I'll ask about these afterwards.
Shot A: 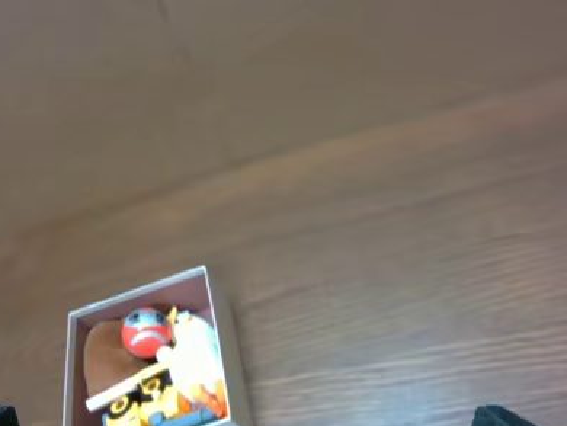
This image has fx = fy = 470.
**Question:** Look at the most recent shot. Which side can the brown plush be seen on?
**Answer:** left

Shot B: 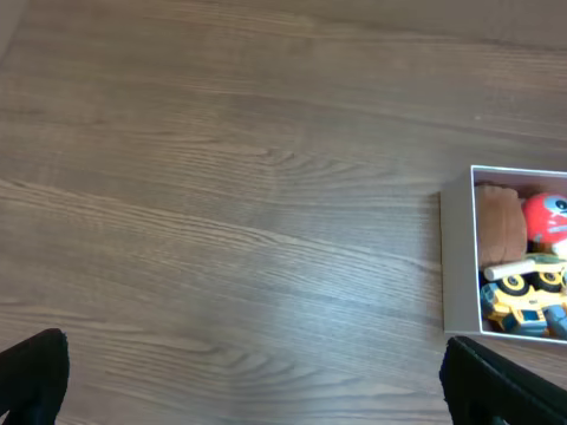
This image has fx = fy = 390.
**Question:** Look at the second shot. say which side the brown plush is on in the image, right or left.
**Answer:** right

